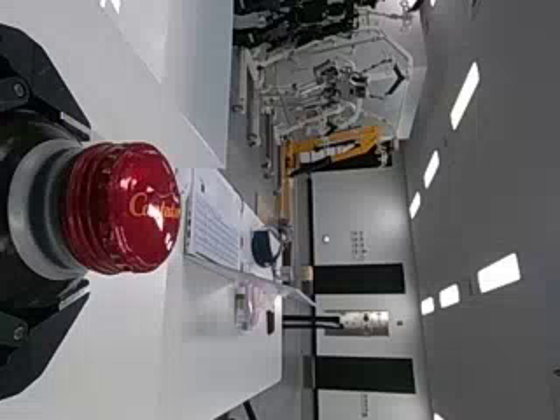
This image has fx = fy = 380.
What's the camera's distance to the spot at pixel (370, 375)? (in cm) 814.1 centimetres from the camera.
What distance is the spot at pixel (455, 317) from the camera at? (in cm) About 608.0 centimetres.
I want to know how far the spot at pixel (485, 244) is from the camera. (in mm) Its depth is about 4879 millimetres.
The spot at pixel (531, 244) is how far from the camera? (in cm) Maybe 376.8 centimetres.
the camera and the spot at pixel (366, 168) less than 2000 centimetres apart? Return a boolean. true
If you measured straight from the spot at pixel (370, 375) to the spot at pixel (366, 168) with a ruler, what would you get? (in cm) They're about 449.1 centimetres apart.
